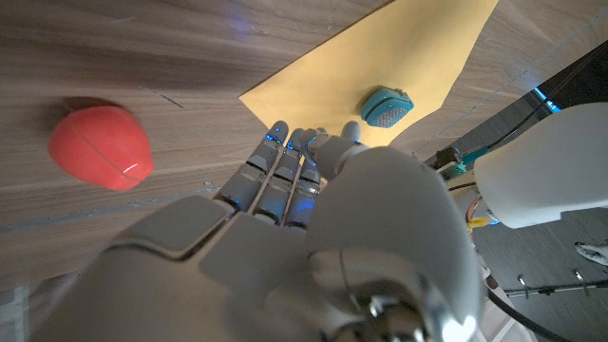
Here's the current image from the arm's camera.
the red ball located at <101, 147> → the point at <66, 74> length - 5 cm
